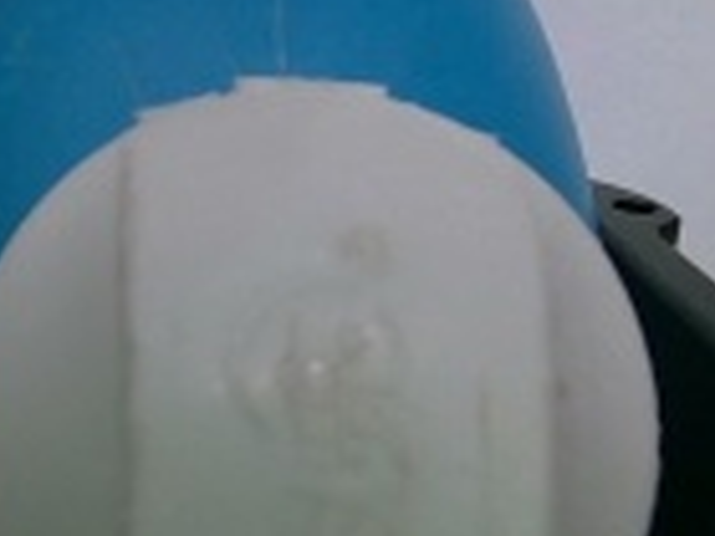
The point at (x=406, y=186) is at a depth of 6.3 centimeters.
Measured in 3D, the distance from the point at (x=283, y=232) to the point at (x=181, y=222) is 0.6 centimeters.
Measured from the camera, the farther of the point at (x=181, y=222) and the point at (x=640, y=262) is the point at (x=640, y=262).
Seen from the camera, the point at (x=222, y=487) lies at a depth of 5.5 centimeters.
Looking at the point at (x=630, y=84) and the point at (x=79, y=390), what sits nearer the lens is the point at (x=79, y=390).
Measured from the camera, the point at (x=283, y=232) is 6.0 centimeters away.
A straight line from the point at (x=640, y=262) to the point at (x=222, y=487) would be 5.5 centimeters long.
